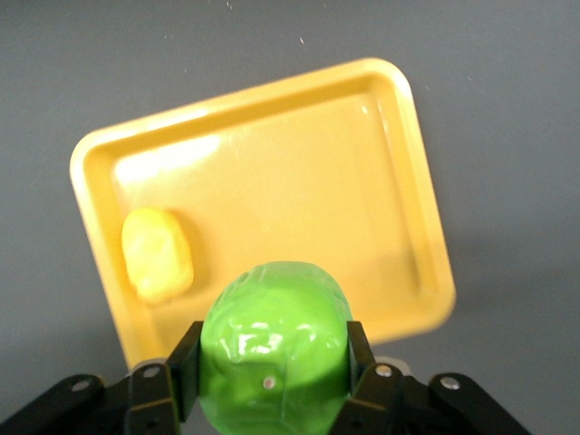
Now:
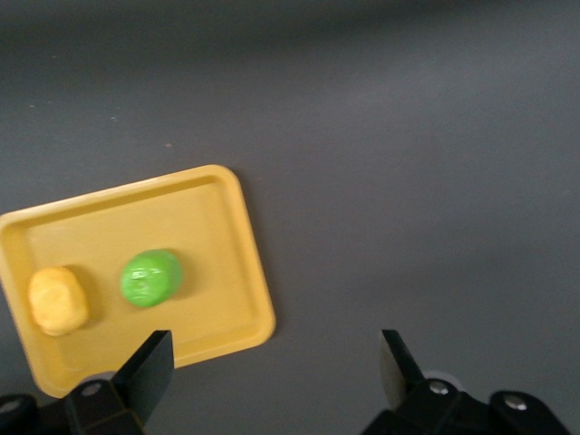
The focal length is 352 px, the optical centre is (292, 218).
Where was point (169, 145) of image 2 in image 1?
[304, 38]
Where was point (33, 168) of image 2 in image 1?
[123, 75]
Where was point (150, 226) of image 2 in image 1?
[276, 155]
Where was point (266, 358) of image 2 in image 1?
[433, 348]
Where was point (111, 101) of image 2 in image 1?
out of view
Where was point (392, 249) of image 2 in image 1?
out of view
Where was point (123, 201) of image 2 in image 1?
[241, 119]
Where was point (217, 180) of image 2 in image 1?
[373, 87]
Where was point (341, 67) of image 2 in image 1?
out of view
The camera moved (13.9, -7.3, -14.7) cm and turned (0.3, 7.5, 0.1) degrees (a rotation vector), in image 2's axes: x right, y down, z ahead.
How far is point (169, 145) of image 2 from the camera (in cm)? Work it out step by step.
Match in image 1: (304, 38)
Lens distortion: small
With the camera's turn undone = (304, 38) rotated by (-0.3, -7.5, -0.1) degrees = (258, 40)
Shift in y = 40 − 145 = -105 px
Pixels from centre = 40 − 218 = -178 px
Depth = (focal length × move down − pixels from centre × move ahead) ÷ shift = (352 × (-7.3) − (-178) × (-14.7)) ÷ (-105) = (-2569.6 − 2616.6) ÷ (-105) = -5186.2 ÷ (-105) = 49.4 cm
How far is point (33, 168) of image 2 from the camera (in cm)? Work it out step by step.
Match in image 1: (123, 75)
Lens distortion: small
With the camera's turn undone = (123, 75) rotated by (-0.3, -7.5, -0.1) degrees = (62, 67)
Shift in y = 67 − 168 = -101 px
Pixels from centre = 67 − 218 = -151 px
Depth = (focal length × move down − pixels from centre × move ahead) ÷ shift = (352 × (-7.3) − (-151) × (-14.7)) ÷ (-101) = (-2569.6 − 2219.7) ÷ (-101) = -4789.3 ÷ (-101) = 47.4 cm
